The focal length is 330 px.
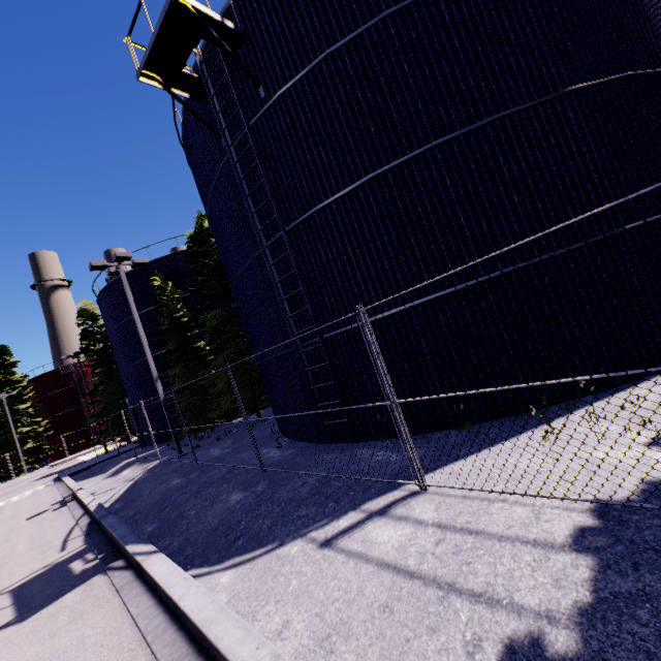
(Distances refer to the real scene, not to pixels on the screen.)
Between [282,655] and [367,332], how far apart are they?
396cm

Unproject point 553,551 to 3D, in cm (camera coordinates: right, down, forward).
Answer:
(229, 227, 340)

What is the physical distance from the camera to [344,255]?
320 inches

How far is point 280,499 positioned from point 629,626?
19.1 ft

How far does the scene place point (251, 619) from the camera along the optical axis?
431cm

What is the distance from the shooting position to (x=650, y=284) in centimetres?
671

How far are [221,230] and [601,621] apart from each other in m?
12.5

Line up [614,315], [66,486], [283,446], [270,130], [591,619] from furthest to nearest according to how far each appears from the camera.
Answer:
[66,486] > [283,446] > [270,130] > [614,315] > [591,619]

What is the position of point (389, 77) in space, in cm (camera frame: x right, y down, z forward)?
(132, -561, 734)

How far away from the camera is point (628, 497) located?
345 centimetres

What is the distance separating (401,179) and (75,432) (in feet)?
186

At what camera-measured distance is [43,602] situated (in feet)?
20.6

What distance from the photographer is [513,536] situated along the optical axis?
377cm

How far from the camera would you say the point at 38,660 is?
4645 mm

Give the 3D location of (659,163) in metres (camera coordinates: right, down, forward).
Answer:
(6.96, -3.53, 7.00)

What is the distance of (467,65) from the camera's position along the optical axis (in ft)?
23.0

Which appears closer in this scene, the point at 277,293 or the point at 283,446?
the point at 277,293

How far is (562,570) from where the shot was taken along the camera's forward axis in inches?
125

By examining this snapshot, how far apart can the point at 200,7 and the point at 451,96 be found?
610 centimetres

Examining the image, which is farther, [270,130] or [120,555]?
[270,130]

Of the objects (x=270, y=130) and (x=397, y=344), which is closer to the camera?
(x=397, y=344)

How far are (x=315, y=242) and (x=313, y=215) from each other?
0.67 metres

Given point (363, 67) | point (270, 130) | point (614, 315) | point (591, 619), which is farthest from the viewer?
point (270, 130)
